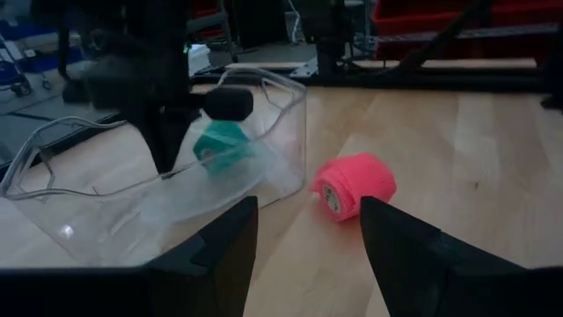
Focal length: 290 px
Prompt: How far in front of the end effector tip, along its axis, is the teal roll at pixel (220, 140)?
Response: It's 22.0 cm.

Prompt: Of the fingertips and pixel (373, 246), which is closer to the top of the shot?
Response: The fingertips are closer to the top edge than pixel (373, 246).

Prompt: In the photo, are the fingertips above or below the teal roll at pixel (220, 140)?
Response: In the photo, the fingertips are below the teal roll at pixel (220, 140).

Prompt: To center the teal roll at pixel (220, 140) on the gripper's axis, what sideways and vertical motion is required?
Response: You'd move 8.3 cm left and 3.4 cm down.

